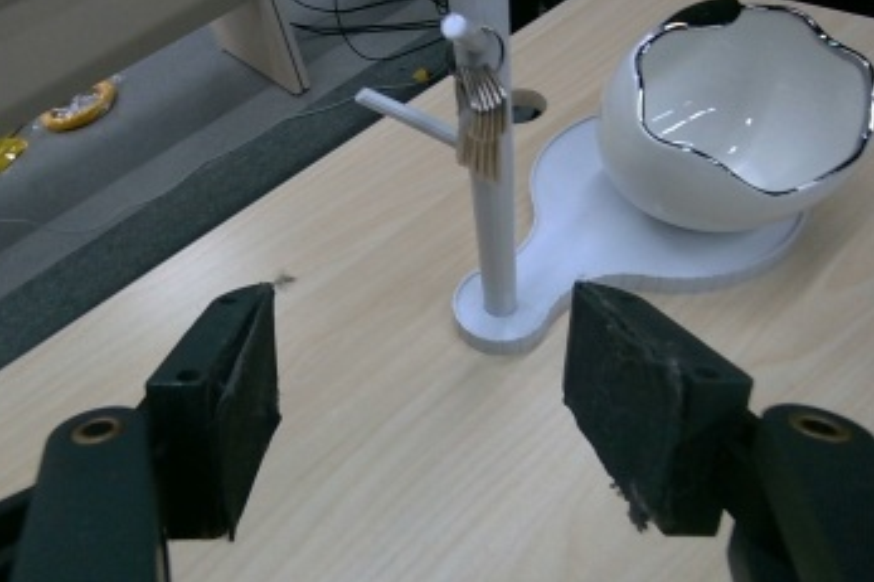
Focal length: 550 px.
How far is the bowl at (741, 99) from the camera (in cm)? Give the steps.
Real size ≈ 13.9 cm
Edge pixels: (662, 218), (807, 19)
Size in pixels = √((807 − 662)² + (218 − 19)²) = 246 px
Distance from the camera = focal length × real size / size in pixels = 550 × 13.9 / 246 = 31.1 cm
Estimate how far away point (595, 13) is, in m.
0.53
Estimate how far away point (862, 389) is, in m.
0.27
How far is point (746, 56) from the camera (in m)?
0.33
